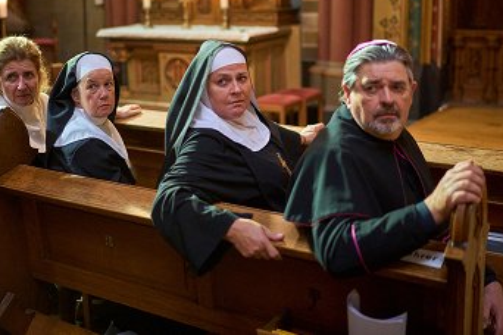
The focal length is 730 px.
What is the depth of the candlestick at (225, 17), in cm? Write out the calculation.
Edge pixels: (225, 7), (226, 29)
Real size ~ 23.7 cm
Apparent size = sqrt((226 - 225)**2 + (29 - 7)**2) = 22 px
Depth = focal length * real size / apparent size = 730 * 23.7 / 22 = 786.4 cm
